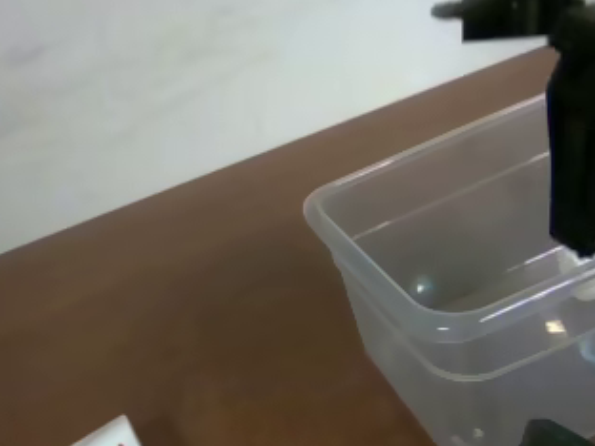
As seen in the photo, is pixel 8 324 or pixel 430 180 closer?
pixel 430 180

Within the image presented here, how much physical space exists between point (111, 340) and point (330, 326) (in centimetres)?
15.8

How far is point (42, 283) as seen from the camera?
0.523 m

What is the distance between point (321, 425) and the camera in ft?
1.037

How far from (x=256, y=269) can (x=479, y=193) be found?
0.182 m

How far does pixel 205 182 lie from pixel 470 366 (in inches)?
16.91

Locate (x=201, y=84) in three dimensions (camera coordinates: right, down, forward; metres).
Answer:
(-0.093, -0.132, 0.590)

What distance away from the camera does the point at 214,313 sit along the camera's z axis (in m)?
0.422

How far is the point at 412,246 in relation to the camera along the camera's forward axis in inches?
13.19

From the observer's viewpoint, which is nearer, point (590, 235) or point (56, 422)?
point (590, 235)

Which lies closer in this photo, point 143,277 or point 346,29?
point 143,277

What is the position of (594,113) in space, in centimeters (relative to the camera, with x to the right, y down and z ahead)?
(11.3, -4.2, 25.4)

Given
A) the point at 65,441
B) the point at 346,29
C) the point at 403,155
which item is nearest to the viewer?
the point at 403,155

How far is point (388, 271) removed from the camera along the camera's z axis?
34.2 cm

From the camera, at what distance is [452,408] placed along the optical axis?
24.2 centimetres

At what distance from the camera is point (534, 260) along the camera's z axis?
1.205 feet

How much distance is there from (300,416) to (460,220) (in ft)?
0.434

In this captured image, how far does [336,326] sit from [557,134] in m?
0.169

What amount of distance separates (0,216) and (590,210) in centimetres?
51.1

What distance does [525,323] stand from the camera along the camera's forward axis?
224 millimetres

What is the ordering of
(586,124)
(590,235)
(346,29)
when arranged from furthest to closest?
(346,29) > (590,235) > (586,124)

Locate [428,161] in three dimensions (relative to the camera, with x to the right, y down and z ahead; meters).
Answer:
(0.062, -0.030, 0.312)

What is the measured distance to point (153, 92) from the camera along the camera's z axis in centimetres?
57.8
